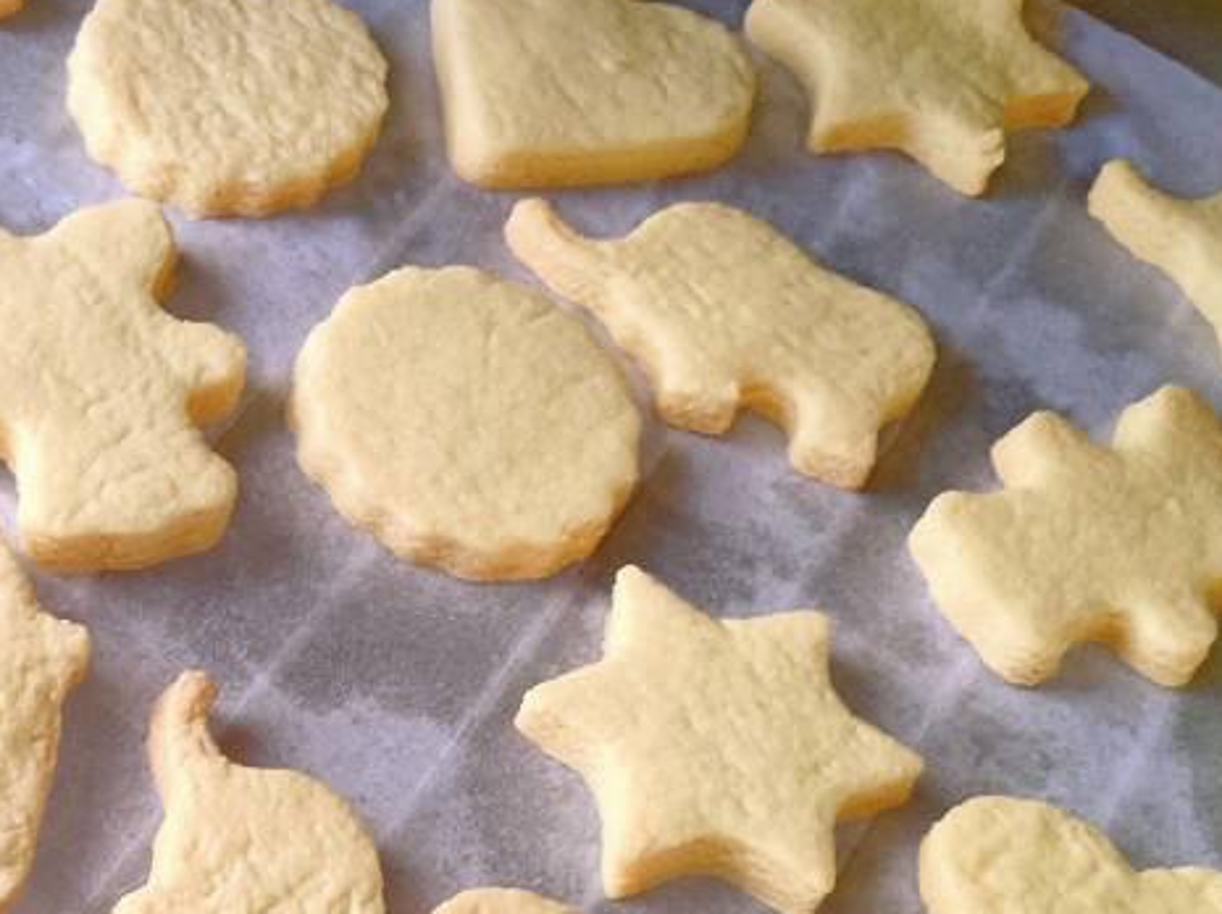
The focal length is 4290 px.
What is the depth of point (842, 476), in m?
0.527
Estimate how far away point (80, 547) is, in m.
0.498
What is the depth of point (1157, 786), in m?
0.508
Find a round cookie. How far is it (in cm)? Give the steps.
Position in the image: (463, 424)
Endpoints: (306, 340), (624, 502)
Apparent size = sqrt((624 - 306)^2 + (502 - 340)^2) = 357 px
Actual size ≈ 4.3 cm
Depth = focal length * actual size / apparent size = 4290 * 4.3 / 357 = 51.7 cm
